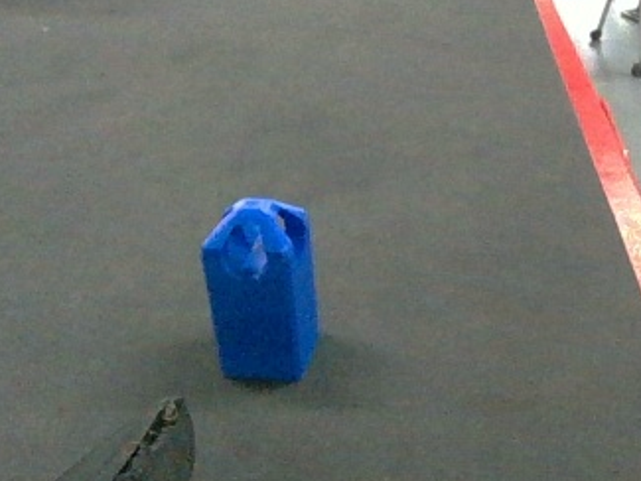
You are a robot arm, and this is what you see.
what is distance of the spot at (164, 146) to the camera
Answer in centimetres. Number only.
73.7
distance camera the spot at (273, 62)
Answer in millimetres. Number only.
940
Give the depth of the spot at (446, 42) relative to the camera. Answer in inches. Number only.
38.7
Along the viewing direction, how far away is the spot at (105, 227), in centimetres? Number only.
60.7
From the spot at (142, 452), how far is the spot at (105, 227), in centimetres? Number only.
53.7
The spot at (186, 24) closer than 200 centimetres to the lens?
Yes
